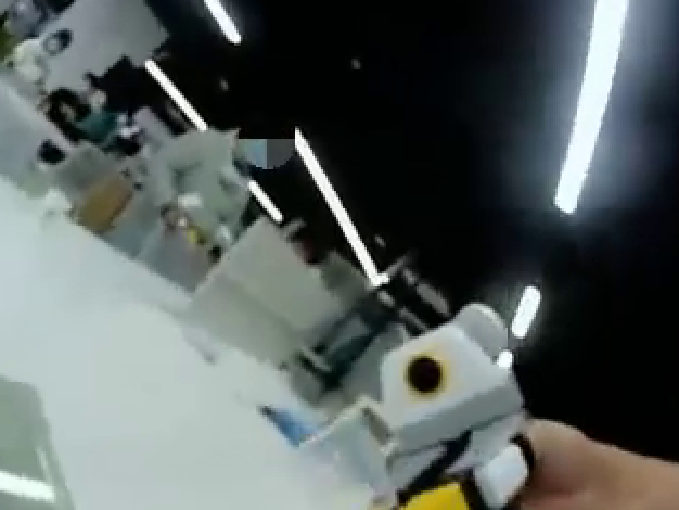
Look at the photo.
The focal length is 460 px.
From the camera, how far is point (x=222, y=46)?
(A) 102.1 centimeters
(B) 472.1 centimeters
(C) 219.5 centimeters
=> (B)
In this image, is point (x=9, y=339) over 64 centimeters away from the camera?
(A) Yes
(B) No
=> (B)
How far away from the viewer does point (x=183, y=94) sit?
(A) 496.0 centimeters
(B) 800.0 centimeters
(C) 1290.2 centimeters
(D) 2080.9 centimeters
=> (A)
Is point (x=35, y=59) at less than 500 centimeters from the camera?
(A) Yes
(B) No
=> (A)
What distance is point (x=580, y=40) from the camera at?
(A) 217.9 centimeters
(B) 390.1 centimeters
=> (A)
